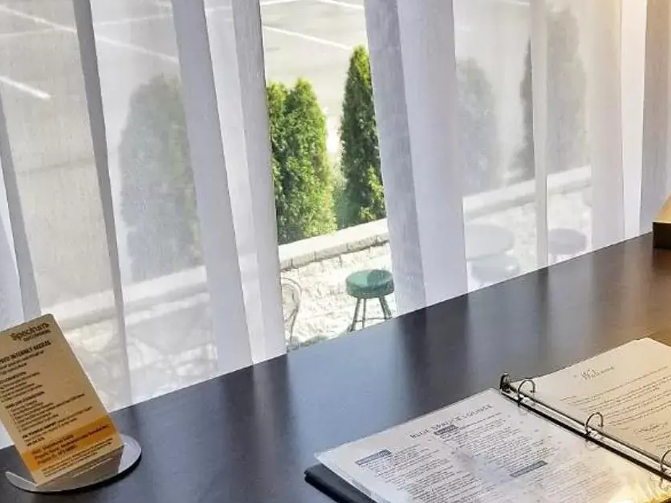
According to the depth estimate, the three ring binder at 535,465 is 1.97 m from the camera.
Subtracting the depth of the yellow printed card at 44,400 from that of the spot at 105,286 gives 0.32 m.
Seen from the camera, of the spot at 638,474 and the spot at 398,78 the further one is the spot at 398,78.
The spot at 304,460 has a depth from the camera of 2.00 m.
